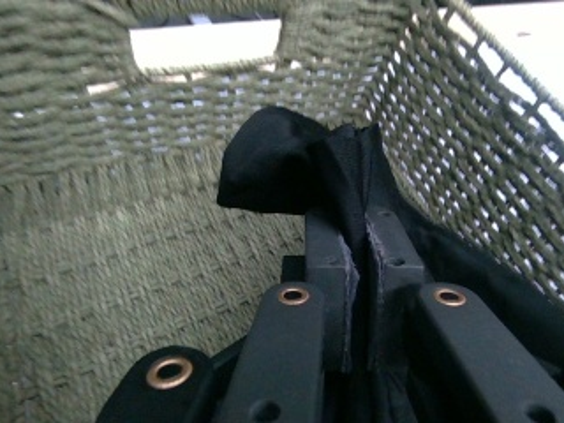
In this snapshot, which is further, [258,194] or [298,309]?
[258,194]

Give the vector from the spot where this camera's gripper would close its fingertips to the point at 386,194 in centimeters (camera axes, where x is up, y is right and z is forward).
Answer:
(1.2, 1.2, 0.2)

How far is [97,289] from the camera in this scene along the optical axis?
0.199 m

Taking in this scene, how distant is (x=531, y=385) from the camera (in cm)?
4.7

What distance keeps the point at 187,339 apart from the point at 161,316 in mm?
18

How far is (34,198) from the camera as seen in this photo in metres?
0.221

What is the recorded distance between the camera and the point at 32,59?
0.178 meters

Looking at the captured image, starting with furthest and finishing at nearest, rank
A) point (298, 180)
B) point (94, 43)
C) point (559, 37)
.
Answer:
1. point (559, 37)
2. point (94, 43)
3. point (298, 180)

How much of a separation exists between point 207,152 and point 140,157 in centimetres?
4.1

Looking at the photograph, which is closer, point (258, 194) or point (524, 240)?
point (258, 194)

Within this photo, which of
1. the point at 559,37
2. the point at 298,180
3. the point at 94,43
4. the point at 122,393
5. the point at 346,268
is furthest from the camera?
the point at 559,37

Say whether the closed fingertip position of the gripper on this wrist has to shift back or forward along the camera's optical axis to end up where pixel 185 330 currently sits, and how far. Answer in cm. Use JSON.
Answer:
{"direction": "forward", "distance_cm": 8.4}

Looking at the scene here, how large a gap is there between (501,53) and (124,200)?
0.222 metres

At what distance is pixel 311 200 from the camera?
11.5 centimetres

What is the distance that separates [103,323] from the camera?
0.627ft

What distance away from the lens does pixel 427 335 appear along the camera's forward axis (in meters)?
0.063

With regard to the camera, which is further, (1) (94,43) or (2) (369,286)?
(1) (94,43)

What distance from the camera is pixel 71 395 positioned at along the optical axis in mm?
173

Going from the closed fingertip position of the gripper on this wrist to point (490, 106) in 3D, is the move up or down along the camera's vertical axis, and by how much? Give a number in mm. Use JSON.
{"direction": "up", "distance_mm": 64}

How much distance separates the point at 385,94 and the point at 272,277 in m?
0.154

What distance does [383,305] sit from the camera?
7.7 cm

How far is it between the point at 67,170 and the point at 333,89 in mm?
174

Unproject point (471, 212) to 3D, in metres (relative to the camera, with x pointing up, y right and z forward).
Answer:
(-0.001, 0.117, 0.226)

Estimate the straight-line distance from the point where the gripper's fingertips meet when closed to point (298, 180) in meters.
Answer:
0.021

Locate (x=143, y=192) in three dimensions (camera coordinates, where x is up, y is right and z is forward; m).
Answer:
(0.011, -0.082, 0.235)

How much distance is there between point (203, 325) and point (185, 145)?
0.381ft

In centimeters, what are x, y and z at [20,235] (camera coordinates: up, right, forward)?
(-1.2, -13.5, 20.8)
